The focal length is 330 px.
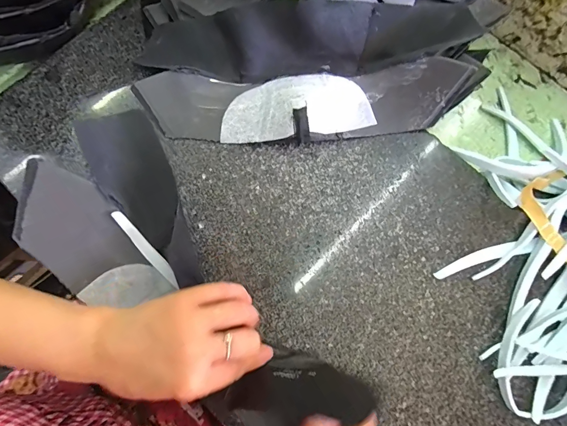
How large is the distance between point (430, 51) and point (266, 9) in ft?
0.491

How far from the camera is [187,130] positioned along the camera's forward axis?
1.082ft

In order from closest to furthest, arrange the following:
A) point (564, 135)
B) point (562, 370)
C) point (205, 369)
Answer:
point (205, 369) → point (562, 370) → point (564, 135)

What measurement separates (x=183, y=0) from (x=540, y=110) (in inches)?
16.52

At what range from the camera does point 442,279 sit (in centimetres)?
30.5

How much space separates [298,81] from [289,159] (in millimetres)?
76

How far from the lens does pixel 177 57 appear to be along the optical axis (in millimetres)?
339

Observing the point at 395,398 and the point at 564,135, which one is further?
the point at 564,135

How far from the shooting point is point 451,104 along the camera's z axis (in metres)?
0.321

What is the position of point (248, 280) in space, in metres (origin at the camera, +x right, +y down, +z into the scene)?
(-0.032, 0.062, 0.303)

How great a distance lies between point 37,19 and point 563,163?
54.1 cm

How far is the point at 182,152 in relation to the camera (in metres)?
0.329

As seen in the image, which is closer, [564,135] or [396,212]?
[396,212]

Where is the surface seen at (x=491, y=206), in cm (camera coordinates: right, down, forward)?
(20.6, -0.6, 32.4)

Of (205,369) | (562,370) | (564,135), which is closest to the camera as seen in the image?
(205,369)

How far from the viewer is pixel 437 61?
0.296m

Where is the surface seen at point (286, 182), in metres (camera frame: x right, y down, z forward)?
(0.003, -0.030, 0.324)

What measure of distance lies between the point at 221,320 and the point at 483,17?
37.6 cm

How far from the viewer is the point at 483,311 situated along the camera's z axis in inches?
11.90

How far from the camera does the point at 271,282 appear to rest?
0.994 ft

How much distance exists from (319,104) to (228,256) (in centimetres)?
16.9

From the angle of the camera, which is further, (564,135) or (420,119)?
(564,135)

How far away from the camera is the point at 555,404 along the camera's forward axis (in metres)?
0.285
